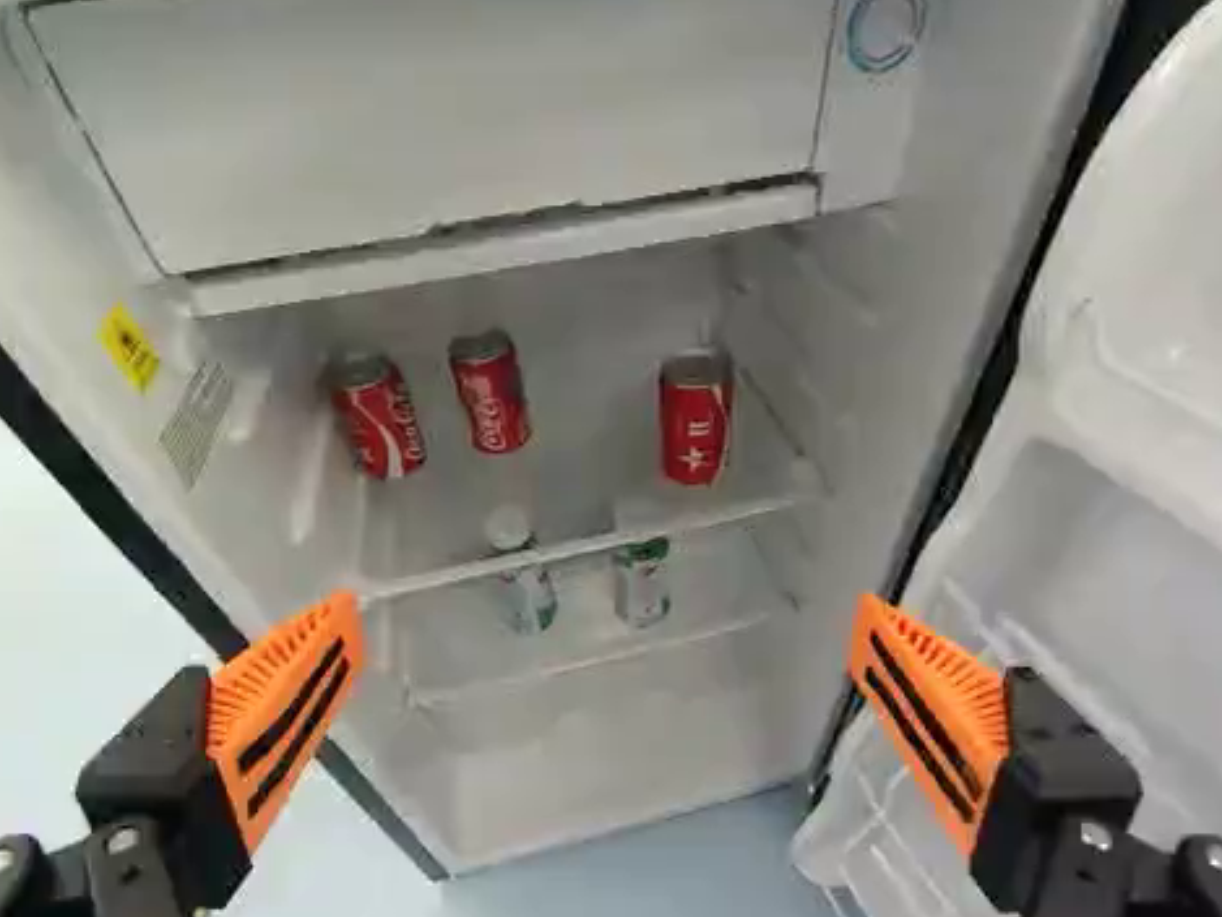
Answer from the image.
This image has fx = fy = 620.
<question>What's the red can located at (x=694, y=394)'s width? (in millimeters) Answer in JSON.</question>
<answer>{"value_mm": 54}</answer>
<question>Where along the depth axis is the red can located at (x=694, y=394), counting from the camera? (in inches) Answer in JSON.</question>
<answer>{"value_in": 18.4}</answer>
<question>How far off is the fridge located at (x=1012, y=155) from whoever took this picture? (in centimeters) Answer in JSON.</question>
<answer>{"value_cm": 27.3}</answer>
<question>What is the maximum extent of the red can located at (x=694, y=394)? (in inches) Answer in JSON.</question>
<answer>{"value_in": 4.2}</answer>
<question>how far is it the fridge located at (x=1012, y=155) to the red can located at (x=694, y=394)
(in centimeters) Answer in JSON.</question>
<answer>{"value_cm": 24.0}</answer>
